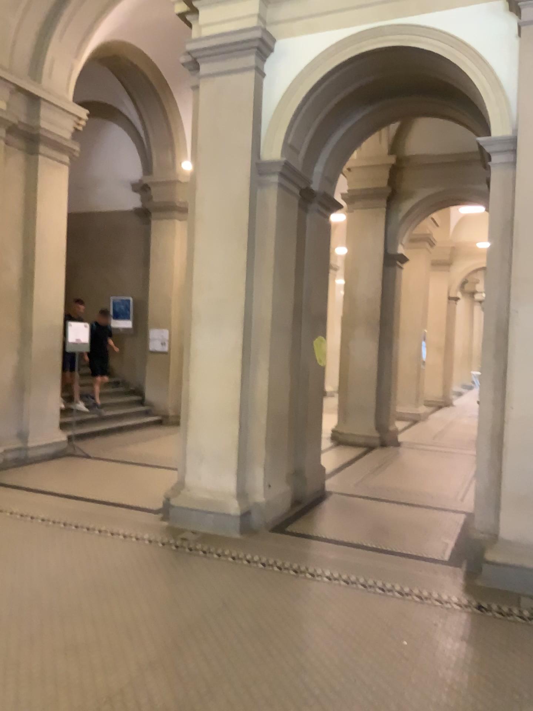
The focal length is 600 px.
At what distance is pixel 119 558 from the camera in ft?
14.0

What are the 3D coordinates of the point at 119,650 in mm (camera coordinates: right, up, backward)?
(-751, -1553, -3062)

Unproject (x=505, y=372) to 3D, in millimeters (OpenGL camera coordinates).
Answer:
(1759, -179, -4367)

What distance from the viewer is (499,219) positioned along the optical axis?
4.43 m

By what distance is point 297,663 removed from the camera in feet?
9.90

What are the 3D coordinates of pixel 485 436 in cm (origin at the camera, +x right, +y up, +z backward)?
(166, -66, -448)

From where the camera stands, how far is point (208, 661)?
3.00m

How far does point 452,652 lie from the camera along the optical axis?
3.18 metres

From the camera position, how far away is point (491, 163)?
4.46 meters

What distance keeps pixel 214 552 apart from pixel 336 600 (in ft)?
3.58

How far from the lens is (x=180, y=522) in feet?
16.2

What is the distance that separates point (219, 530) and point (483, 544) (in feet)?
6.67

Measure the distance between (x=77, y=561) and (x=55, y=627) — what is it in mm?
932

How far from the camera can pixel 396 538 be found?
4.89m

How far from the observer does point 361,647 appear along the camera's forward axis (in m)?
3.20
